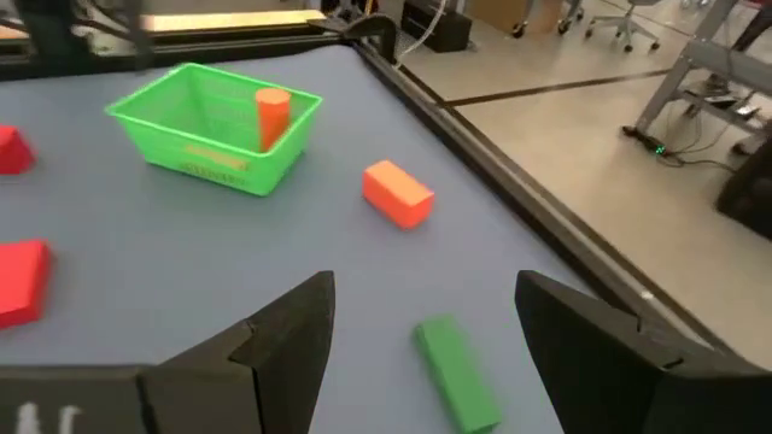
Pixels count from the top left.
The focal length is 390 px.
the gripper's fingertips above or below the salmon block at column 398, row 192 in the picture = below
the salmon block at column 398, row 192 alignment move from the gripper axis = left by 0.003 metres / down by 0.040 metres
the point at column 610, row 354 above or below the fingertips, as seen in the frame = below
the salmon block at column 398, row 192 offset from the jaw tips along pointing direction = 0.221 metres
